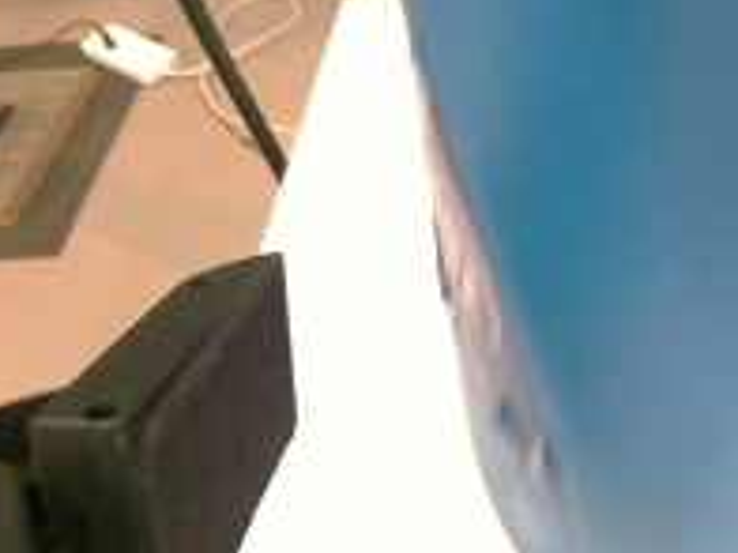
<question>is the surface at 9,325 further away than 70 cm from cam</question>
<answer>yes</answer>
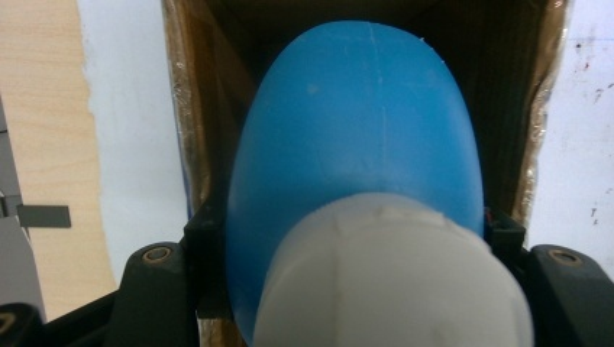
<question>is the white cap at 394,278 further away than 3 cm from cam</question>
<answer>yes</answer>
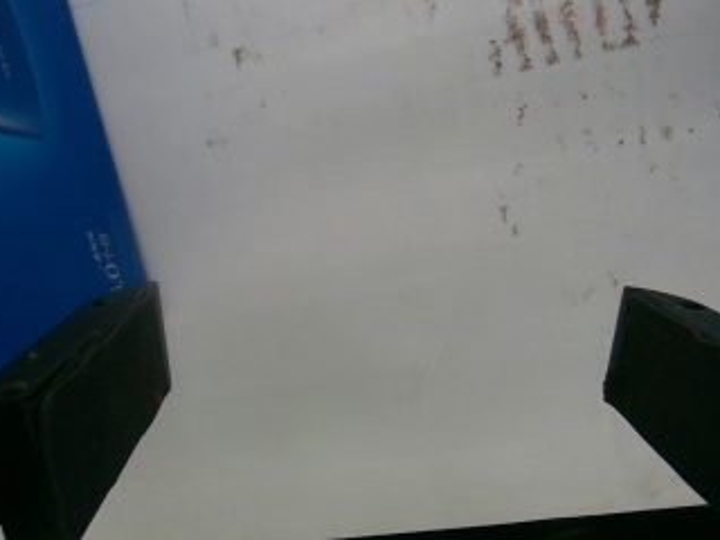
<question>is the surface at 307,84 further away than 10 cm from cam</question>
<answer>yes</answer>
